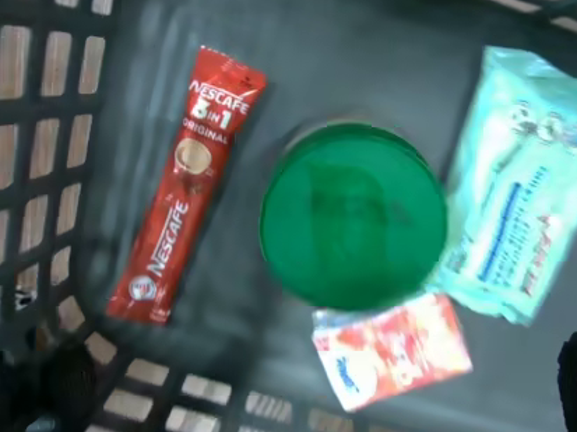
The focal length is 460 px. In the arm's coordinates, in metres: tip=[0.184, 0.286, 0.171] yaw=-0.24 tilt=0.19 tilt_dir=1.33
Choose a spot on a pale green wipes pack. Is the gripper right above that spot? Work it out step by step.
Pale green wipes pack: at (527, 199)
Where the gripper would land: (325, 237)
Error right in the image ~ 0.101 m
Error up in the image ~ -0.001 m
Image right, in the arm's axes = (cos(yaw), sin(yaw)) = (cos(-0.24), sin(-0.24)) = (0.971, -0.238)
Image up, in the arm's axes = (-sin(yaw), cos(yaw)) = (0.238, 0.971)
Move = error right * image right + error up * image up = 0.101 * (0.971, -0.238) + (-0.001) * (0.238, 0.971) = (0.098, -0.025) m
Target = tip + move = (0.184, 0.286) + (0.098, -0.025) = (0.282, 0.261) m
Length of the move = sqrt(0.098**2 + (-0.025)**2) = 0.101 m
Lined up (within 0.02 m)? 0.101 >= 0.02, so no
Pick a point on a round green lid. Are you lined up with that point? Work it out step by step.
Round green lid: at (354, 214)
Where the gripper would land: (325, 237)
Error right in the image ~ 0.010 m
Error up in the image ~ 0.009 m
Image right, in the arm's axes = (cos(yaw), sin(yaw)) = (cos(-0.24), sin(-0.24)) = (0.971, -0.238)
Image up, in the arm's axes = (-sin(yaw), cos(yaw)) = (0.238, 0.971)
Move = error right * image right + error up * image up = 0.010 * (0.971, -0.238) + 0.009 * (0.238, 0.971) = (0.012, 0.006) m
Target = tip + move = (0.184, 0.286) + (0.012, 0.006) = (0.196, 0.292) m
Length of the move = sqrt(0.012**2 + 0.006**2) = 0.013 m
Lined up (within 0.02 m)? 0.013 < 0.02, so yes
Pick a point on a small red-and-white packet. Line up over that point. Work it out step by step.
Small red-and-white packet: at (390, 351)
Where the gripper would land: (325, 237)
Error right in the image ~ 0.036 m
Error up in the image ~ -0.089 m
Image right, in the arm's axes = (cos(yaw), sin(yaw)) = (cos(-0.24), sin(-0.24)) = (0.971, -0.238)
Image up, in the arm's axes = (-sin(yaw), cos(yaw)) = (0.238, 0.971)
Move = error right * image right + error up * image up = 0.036 * (0.971, -0.238) + (-0.089) * (0.238, 0.971) = (0.014, -0.095) m
Target = tip + move = (0.184, 0.286) + (0.014, -0.095) = (0.198, 0.191) m
Length of the move = sqrt(0.014**2 + (-0.095)**2) = 0.096 m
Lined up to begin with (within 0.02 m)? 0.096 >= 0.02, so no
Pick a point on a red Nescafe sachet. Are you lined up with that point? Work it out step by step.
Red Nescafe sachet: at (185, 178)
Where the gripper would land: (325, 237)
Error right in the image ~ -0.074 m
Error up in the image ~ 0.005 m
Image right, in the arm's axes = (cos(yaw), sin(yaw)) = (cos(-0.24), sin(-0.24)) = (0.971, -0.238)
Image up, in the arm's axes = (-sin(yaw), cos(yaw)) = (0.238, 0.971)
Move = error right * image right + error up * image up = -0.074 * (0.971, -0.238) + 0.005 * (0.238, 0.971) = (-0.071, 0.022) m
Target = tip + move = (0.184, 0.286) + (-0.071, 0.022) = (0.113, 0.308) m
Length of the move = sqrt((-0.071)**2 + 0.022**2) = 0.074 m
Lined up (within 0.02 m)? 0.074 >= 0.02, so no
